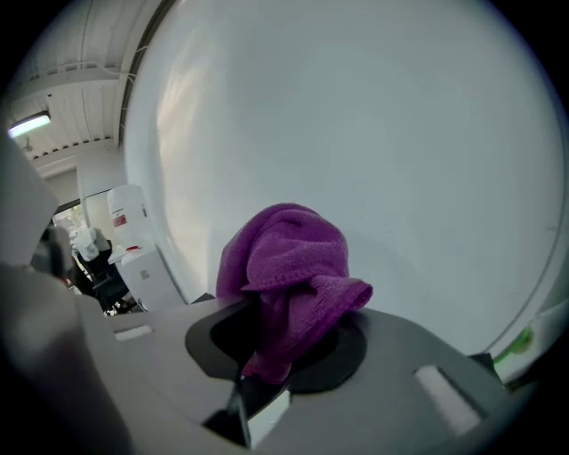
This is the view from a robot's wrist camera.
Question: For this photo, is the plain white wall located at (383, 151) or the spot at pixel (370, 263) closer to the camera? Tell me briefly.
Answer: Looks like the plain white wall located at (383, 151).

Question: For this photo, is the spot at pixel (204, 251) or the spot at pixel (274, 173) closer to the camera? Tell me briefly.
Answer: Looks like the spot at pixel (274, 173).

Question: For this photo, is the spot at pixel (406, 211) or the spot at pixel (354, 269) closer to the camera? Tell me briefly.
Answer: Looks like the spot at pixel (406, 211).

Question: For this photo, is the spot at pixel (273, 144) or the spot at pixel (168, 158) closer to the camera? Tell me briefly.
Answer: Looks like the spot at pixel (273, 144).

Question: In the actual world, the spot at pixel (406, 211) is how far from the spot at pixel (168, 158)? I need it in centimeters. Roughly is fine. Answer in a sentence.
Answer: That's roughly 50 cm.

